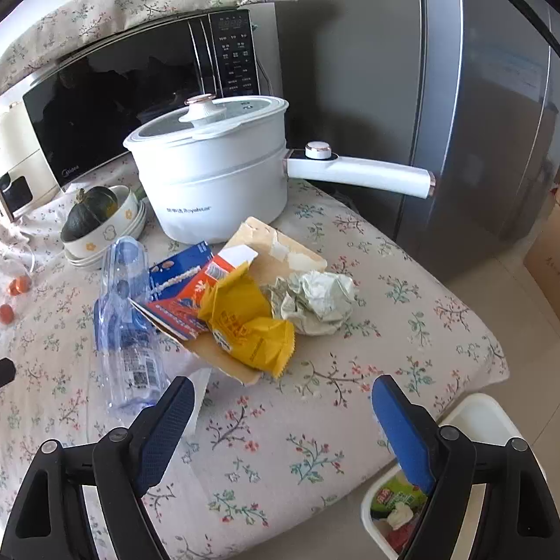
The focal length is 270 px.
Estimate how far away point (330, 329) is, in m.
0.267
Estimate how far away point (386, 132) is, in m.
0.391
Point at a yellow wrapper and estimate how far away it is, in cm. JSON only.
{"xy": [237, 313], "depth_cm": 25.1}
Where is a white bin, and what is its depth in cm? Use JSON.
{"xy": [480, 417], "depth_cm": 27.2}
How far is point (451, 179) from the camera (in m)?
0.343
